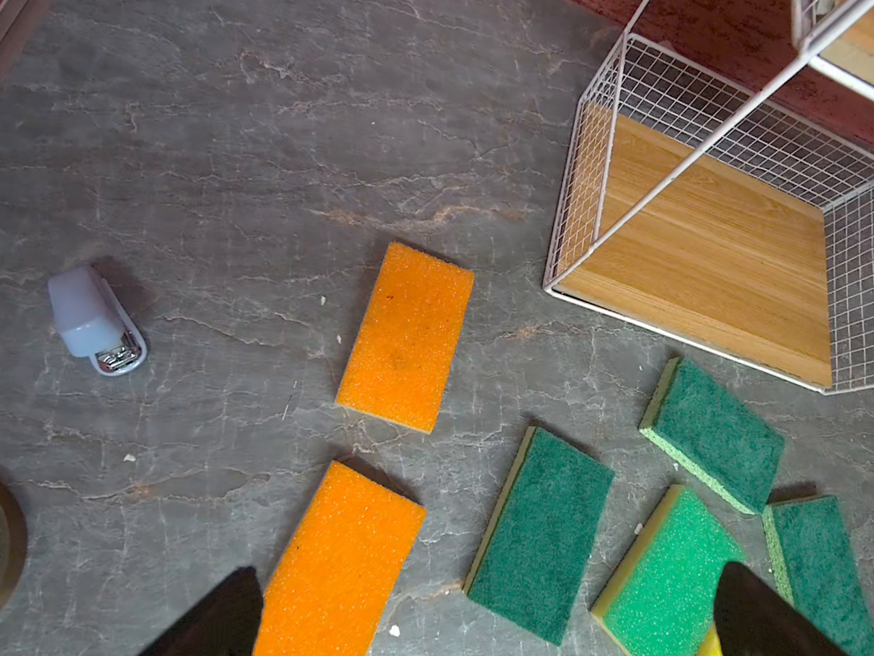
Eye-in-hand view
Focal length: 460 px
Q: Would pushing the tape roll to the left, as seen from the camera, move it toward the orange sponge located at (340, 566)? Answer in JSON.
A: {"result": "no"}
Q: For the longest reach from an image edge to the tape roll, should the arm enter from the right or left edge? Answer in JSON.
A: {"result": "right"}
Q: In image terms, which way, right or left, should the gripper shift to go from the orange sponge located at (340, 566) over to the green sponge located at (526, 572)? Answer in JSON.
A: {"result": "right"}
